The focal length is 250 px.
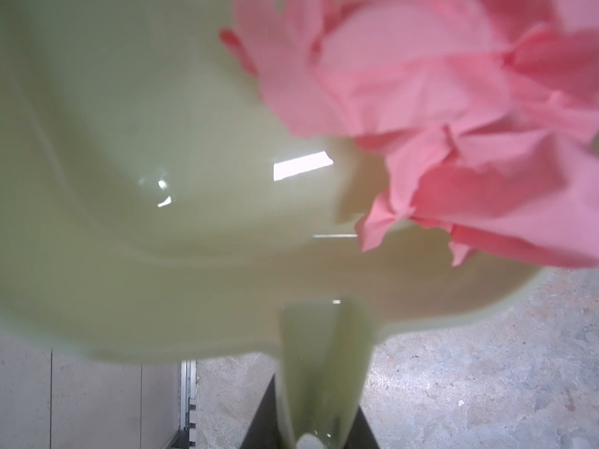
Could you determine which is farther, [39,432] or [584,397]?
[584,397]

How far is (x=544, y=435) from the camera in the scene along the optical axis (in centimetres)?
32.6

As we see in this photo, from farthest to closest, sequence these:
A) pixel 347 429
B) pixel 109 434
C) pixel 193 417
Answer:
pixel 193 417
pixel 109 434
pixel 347 429

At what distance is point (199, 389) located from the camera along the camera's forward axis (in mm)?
403

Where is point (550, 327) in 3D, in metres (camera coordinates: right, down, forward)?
(0.351, 0.135, 0.336)

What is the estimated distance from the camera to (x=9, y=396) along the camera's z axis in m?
0.225

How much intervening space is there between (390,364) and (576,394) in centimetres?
24.9

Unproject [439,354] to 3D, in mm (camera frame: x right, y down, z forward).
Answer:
(205, 178, 353)

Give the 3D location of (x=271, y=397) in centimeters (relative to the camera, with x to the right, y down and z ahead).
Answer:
(-0.8, 4.5, 6.8)

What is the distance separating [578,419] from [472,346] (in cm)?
16.0

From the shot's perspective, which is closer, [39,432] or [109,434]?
[39,432]

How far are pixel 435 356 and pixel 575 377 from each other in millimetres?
182

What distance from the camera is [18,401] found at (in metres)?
0.230

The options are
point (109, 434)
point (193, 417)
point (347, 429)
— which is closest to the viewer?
point (347, 429)

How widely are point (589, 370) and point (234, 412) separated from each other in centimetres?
51.6

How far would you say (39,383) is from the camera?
24.7 centimetres

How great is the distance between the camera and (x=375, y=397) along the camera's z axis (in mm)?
361

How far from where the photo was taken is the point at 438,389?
1.147 feet

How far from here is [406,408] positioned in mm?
354

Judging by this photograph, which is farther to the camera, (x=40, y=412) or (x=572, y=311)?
(x=572, y=311)

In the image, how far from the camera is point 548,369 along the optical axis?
0.332m

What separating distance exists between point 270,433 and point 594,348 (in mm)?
501

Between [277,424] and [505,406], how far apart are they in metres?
0.449
